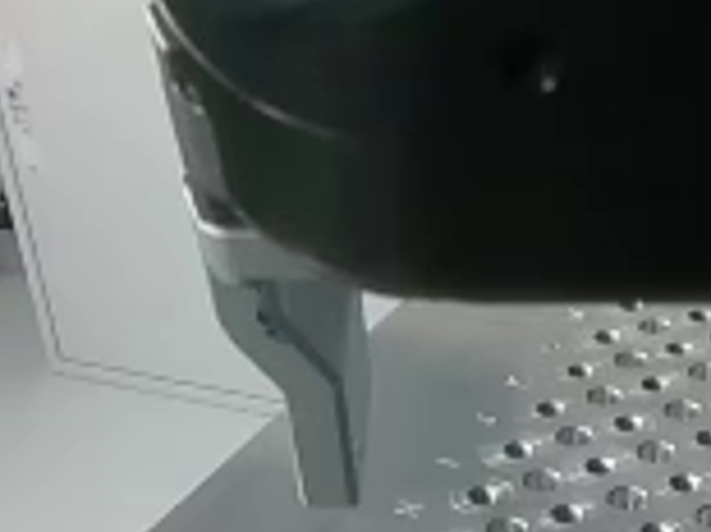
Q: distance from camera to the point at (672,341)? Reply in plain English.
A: The photo places the point at (672,341) at a depth of 0.36 metres.
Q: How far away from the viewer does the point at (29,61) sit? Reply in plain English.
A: The point at (29,61) sits 1.61 metres from the camera.
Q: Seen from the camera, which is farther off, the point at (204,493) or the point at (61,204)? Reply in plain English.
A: Checking the point at (204,493) against the point at (61,204), the farther from the camera turns out to be the point at (61,204).
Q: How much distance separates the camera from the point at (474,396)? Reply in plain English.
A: The z-distance from the camera to the point at (474,396) is 0.34 metres.
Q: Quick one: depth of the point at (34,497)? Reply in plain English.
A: The range from the camera to the point at (34,497) is 1.57 metres.
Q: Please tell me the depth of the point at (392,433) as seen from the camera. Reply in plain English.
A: From the lens, the point at (392,433) is about 0.33 metres away.
